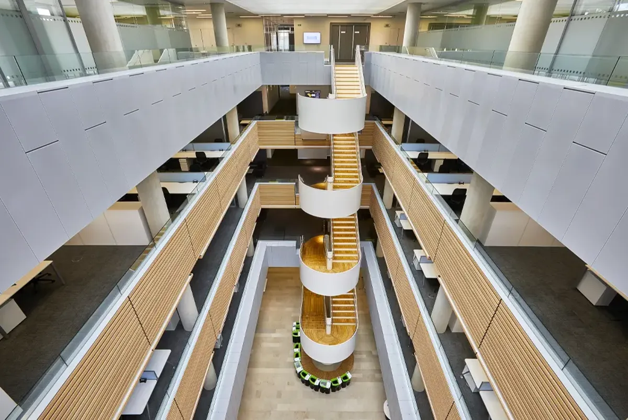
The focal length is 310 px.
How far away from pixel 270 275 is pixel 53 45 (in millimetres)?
11738

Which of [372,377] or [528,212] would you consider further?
[372,377]

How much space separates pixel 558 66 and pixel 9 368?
8.74 metres

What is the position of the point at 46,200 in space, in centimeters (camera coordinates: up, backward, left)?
(10, -324, 280)

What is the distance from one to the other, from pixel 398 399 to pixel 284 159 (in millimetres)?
13599

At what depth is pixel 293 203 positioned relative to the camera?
48.6 feet

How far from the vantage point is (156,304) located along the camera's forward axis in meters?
5.49

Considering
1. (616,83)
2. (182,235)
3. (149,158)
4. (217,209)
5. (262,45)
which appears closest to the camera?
(616,83)

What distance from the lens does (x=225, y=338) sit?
974 centimetres

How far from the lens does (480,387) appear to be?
5773mm

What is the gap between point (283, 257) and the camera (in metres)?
14.2

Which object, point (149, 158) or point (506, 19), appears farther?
point (506, 19)

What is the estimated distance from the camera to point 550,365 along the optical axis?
12.7ft

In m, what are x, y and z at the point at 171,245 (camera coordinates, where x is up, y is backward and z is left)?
(-0.69, -6.03, 2.76)

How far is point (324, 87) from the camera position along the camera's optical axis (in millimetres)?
21203

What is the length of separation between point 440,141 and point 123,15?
1070 cm

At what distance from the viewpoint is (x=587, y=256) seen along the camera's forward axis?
3322 millimetres

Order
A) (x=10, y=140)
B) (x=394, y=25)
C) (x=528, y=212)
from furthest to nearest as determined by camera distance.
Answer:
(x=394, y=25) > (x=528, y=212) > (x=10, y=140)

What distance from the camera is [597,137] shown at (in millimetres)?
3193

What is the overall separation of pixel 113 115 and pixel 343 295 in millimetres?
9491

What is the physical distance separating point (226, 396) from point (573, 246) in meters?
8.38

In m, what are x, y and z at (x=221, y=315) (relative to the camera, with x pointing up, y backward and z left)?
(-3.03, -8.95, 2.67)

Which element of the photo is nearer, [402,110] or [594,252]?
[594,252]
